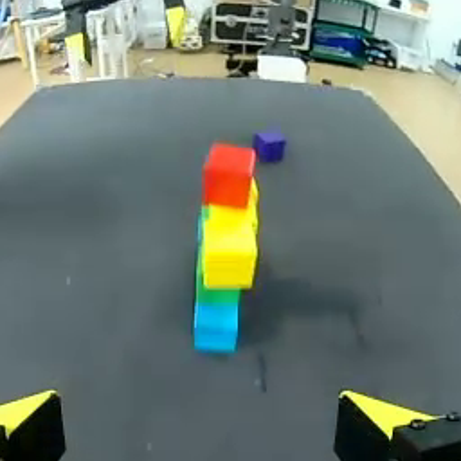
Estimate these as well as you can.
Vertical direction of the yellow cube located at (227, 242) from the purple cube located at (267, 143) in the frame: down
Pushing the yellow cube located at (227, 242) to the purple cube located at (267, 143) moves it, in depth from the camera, farther
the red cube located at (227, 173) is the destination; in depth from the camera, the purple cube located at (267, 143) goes closer
